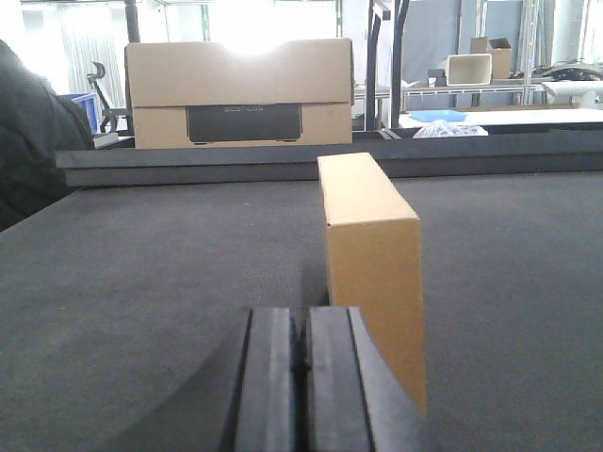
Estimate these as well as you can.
The camera sees the spot at (578, 284) at a depth of 50.6 cm.
From the viewpoint, the spot at (210, 81) is farther than the spot at (34, 324) by approximately 52.2 cm.
The spot at (302, 63) lies at roughly 99.2 cm from the camera.
As far as I can tell, the spot at (116, 251) is 67.0 cm from the camera.
